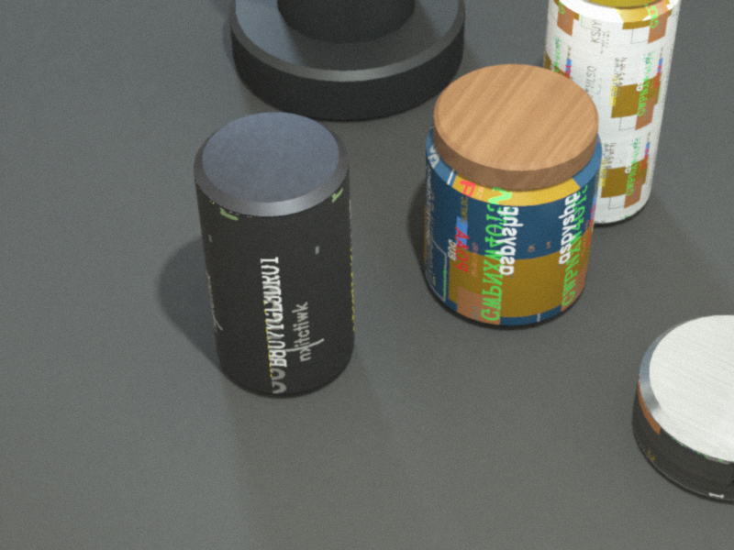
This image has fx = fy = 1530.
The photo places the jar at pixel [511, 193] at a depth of 679 millimetres.
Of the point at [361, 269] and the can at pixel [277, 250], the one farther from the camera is the point at [361, 269].
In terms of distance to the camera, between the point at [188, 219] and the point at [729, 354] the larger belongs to the point at [188, 219].
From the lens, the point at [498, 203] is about 680 millimetres away.
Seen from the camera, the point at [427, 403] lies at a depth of 709 millimetres.
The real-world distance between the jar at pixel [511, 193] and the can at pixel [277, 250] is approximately 111 millimetres.
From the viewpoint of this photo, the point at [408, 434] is 697 millimetres away.
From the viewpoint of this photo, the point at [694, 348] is 684 millimetres away.
